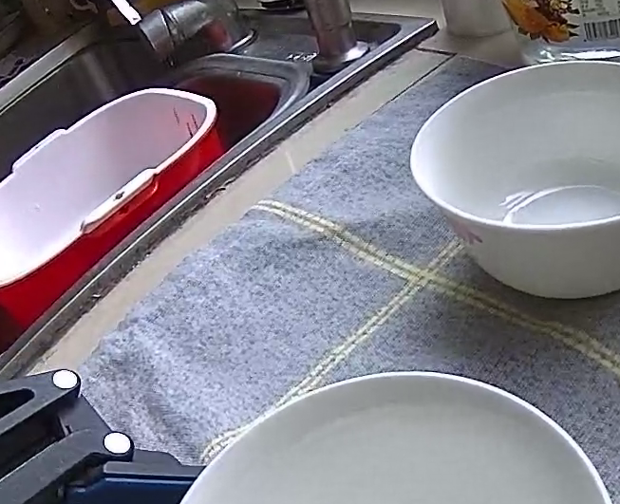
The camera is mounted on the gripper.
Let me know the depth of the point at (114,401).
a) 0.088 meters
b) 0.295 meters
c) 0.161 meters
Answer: b
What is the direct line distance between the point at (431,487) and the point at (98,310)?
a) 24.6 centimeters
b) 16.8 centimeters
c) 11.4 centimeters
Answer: a
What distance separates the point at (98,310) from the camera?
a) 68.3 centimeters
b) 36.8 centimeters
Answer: b
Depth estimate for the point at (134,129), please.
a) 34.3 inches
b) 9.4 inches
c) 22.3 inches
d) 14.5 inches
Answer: c
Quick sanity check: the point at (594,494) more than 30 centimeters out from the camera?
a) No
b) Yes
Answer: a
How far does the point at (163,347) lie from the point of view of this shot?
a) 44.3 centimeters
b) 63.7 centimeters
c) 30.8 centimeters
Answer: c
